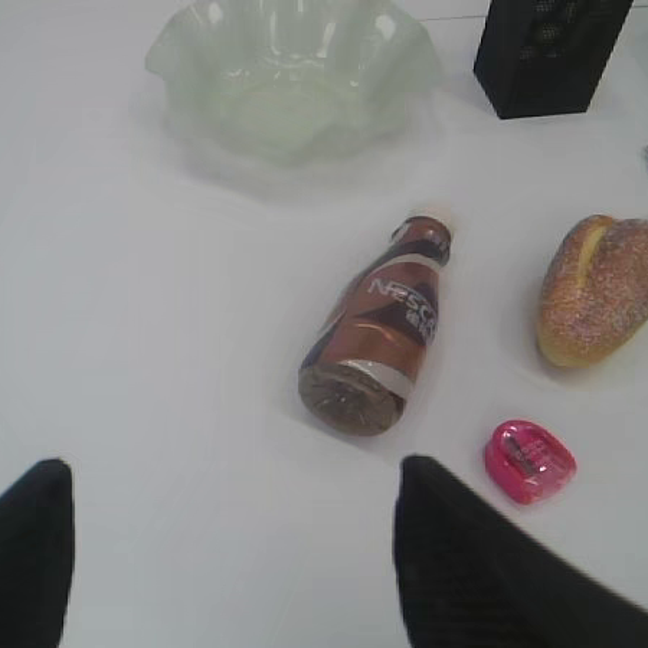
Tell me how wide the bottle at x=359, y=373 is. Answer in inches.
Around 2.0 inches across.
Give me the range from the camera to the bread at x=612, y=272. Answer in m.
That's 0.386 metres.
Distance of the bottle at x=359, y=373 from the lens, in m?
About 0.351 metres.
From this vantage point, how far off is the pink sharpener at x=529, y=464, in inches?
Around 14.3 inches.
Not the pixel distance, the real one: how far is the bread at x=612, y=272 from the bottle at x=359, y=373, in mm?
156 millimetres
